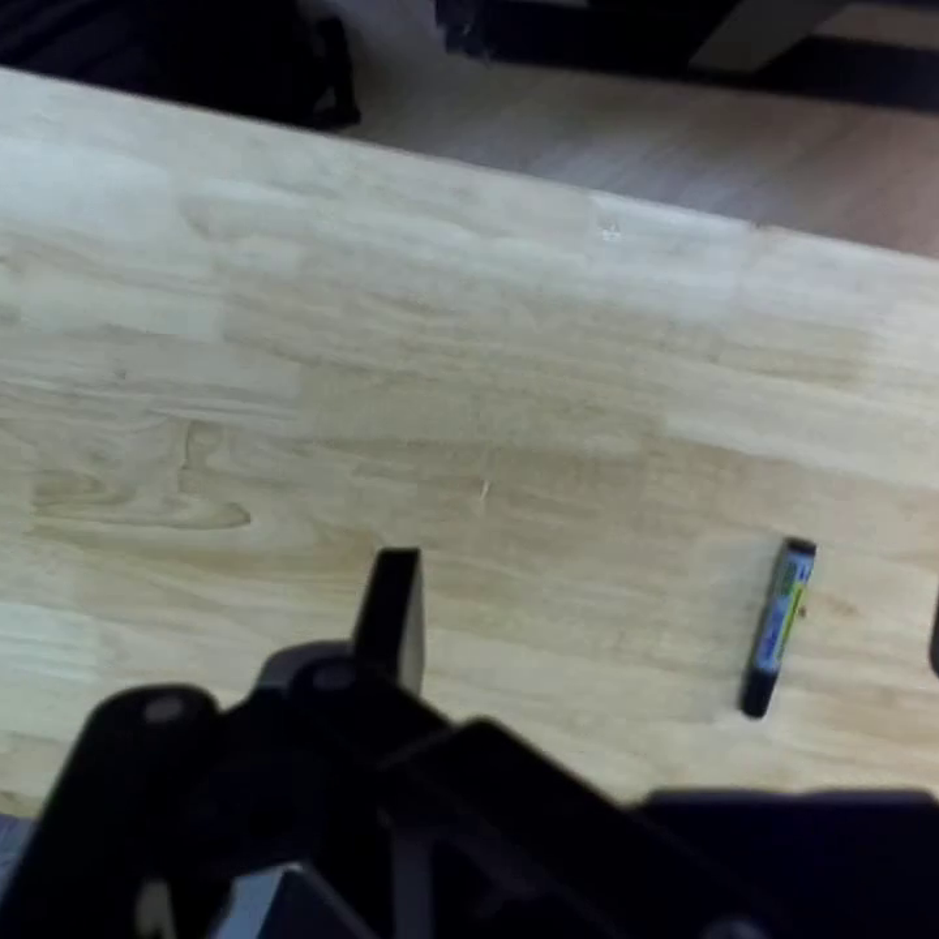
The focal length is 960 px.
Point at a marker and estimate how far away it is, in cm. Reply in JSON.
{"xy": [779, 626], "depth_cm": 62.2}
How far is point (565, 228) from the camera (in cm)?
57.7
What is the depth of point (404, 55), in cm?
127.0
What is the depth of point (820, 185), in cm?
128.6
